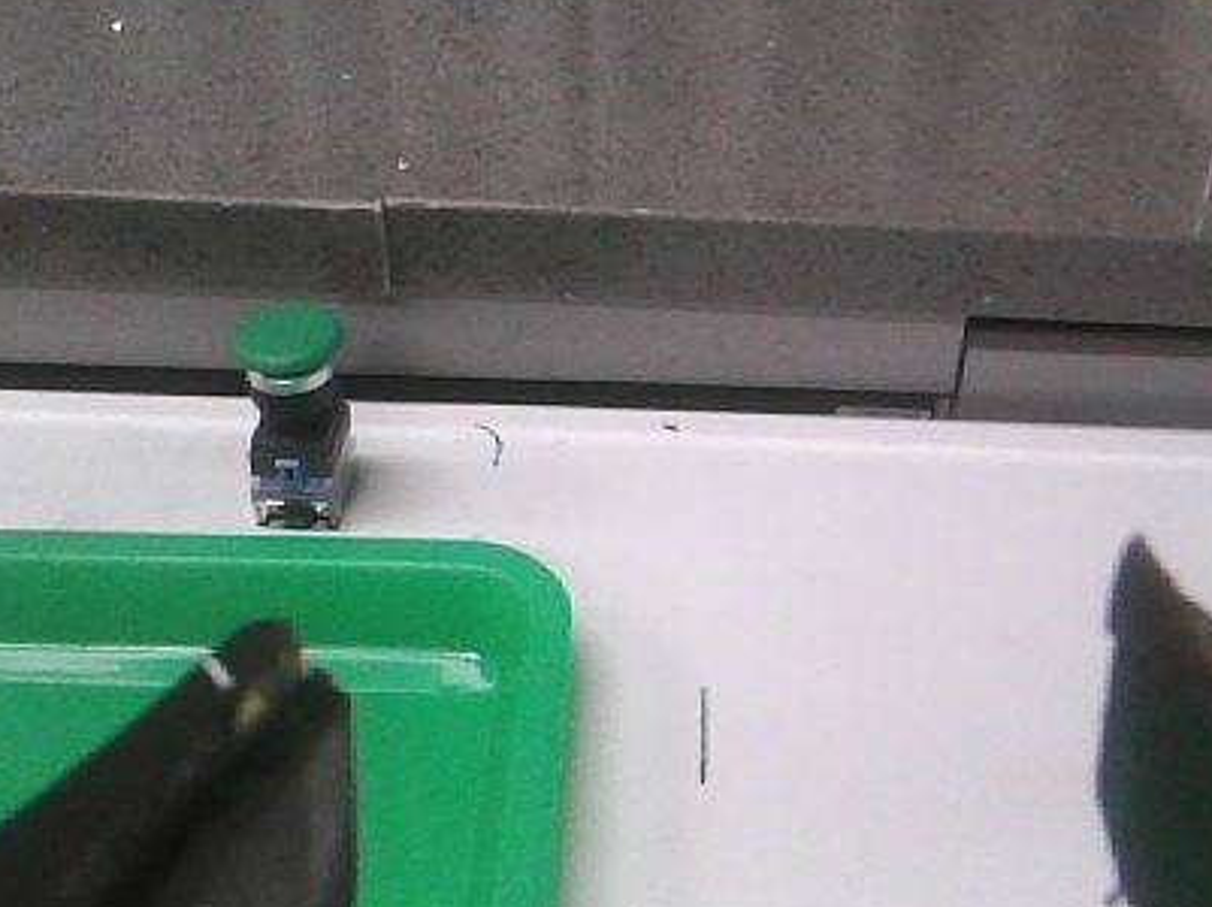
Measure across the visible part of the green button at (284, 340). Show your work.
Physical span ≈ 3.6 cm
Edges: (234, 340), (343, 340)
Span in pixels = 343 - 234 = 109 px
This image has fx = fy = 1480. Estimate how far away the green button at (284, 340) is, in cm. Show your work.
Depth = focal length × physical span / span in pixels = 1480 × 3.6 / 109 = 48.9 cm
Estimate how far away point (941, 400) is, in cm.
61.2
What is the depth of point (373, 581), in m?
0.480
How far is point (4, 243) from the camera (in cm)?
55.9
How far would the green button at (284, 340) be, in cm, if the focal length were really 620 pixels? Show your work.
Depth = focal length × physical span / span in pixels = 620 × 3.6 / 109 = 20.5 cm
